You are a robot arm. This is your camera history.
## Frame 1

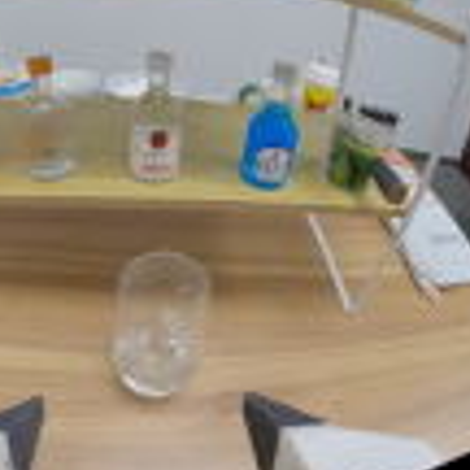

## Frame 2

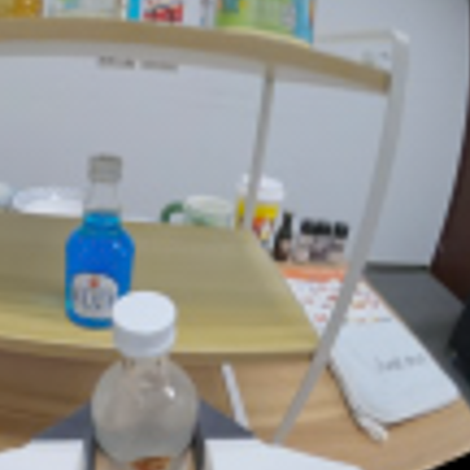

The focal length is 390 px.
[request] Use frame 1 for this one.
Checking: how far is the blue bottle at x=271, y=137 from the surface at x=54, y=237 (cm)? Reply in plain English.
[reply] Best guess: 31.1 cm.
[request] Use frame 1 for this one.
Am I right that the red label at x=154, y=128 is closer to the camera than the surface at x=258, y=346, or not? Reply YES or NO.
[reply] YES
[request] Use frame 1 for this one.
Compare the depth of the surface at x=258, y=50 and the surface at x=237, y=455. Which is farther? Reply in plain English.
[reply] That would be the surface at x=258, y=50.
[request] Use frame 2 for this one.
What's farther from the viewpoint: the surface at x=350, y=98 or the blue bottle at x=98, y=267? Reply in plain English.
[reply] That would be the surface at x=350, y=98.
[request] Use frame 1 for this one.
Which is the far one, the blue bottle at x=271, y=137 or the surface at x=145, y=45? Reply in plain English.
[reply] The surface at x=145, y=45 is the more distant one.
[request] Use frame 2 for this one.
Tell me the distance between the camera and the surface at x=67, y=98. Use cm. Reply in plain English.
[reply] Somewhere near 172.6 cm.
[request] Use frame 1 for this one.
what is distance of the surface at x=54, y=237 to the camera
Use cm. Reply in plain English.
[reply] 44.0 cm from the camera.
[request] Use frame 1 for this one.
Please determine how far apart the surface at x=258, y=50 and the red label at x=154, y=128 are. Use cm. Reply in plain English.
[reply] roughly 197.2 cm
